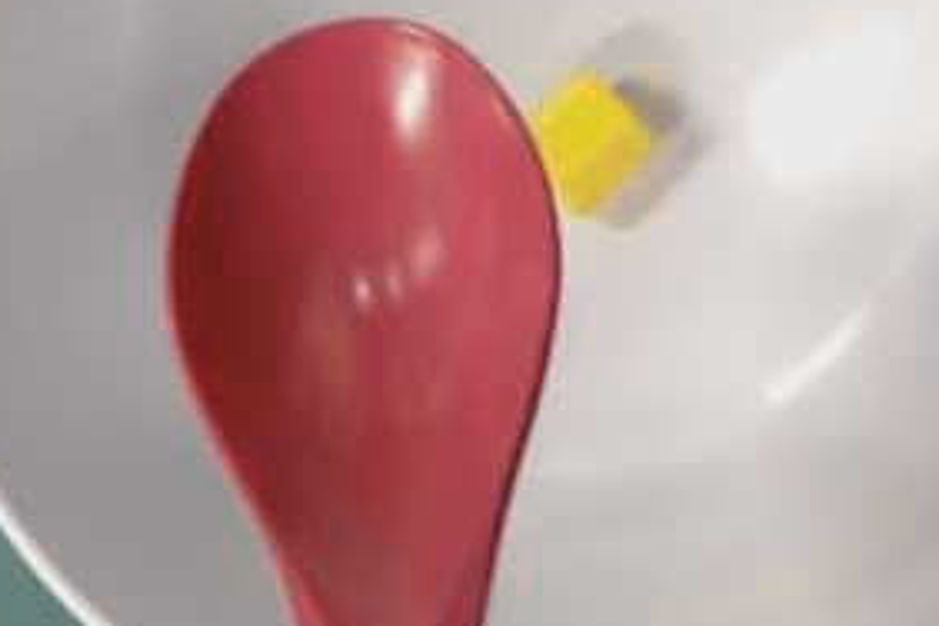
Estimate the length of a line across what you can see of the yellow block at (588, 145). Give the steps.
True size ≈ 1.4 cm
Opposite edges: (548, 97), (618, 181)
Size in the image = √((618 − 548)² + (181 − 97)²) = 109 px
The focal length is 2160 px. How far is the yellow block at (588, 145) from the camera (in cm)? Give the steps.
Distance = focal length × true size ÷ size in the image = 2160 × 1.4 ÷ 109 = 27.7 cm
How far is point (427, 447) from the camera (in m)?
0.17
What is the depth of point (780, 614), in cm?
23.5
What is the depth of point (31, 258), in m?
0.25
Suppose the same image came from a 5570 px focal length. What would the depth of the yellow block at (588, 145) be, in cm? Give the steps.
Distance = focal length × true size ÷ size in the image = 5570 × 1.4 ÷ 109 = 71.5 cm
